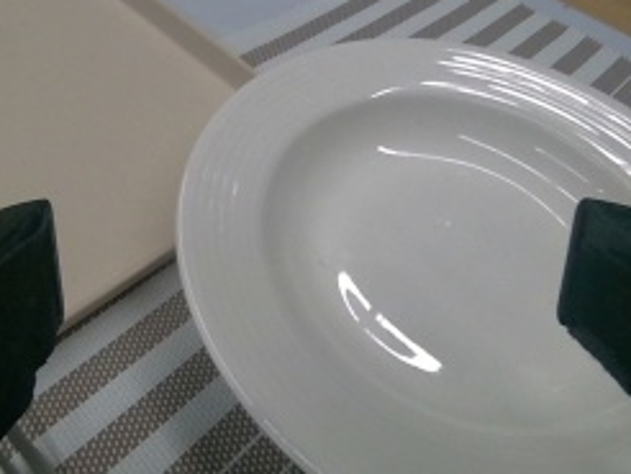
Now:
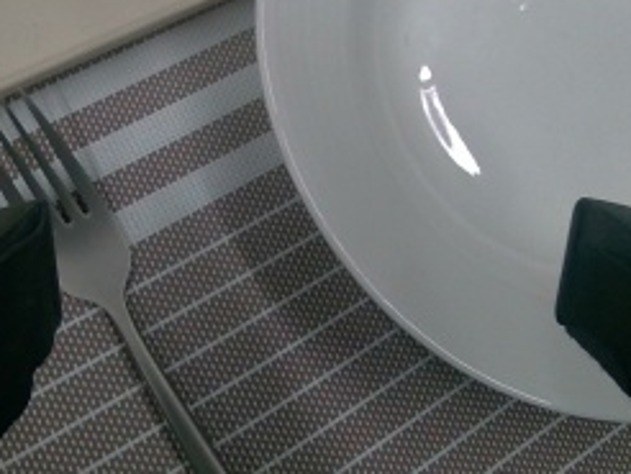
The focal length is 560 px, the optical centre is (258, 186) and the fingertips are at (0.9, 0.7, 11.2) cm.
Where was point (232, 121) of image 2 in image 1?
[181, 375]
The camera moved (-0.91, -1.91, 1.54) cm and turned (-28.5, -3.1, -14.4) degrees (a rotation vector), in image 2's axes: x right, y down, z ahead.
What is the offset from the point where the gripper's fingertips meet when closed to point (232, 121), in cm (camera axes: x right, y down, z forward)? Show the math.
In image 1: (181, 375)
Lens distortion: small
Without the rotation = (181, 375) rotated by (28.5, 3.1, 14.4) degrees = (206, 71)
Disparity in y = 71 - 121 = -50 px
Pixels from centre = 71 - 186 = -115 px
Depth = (focal length · move down - pixels from centre · move ahead) / disparity = (560 · (-1.91) - (-115) · 1.54) / (-50) = (-1069.6 - (-177.1)) / (-50) = -892.5 / (-50) = 17.9 cm
Right of the camera = (x - centre x) · depth / focal length = (232 - 258) · 17.9 / 560 = -0.8 cm
Down from the camera = (y - centre y) · depth / focal length = (121 - 186) · 17.9 / 560 = -2.1 cm
Offset = (right, down, depth) - fingertips = (-0.8, -2.1, 17.9) - (0.9, 0.7, 11.2) = (-1.7, -2.8, 6.7) cm
Between the fingers? no
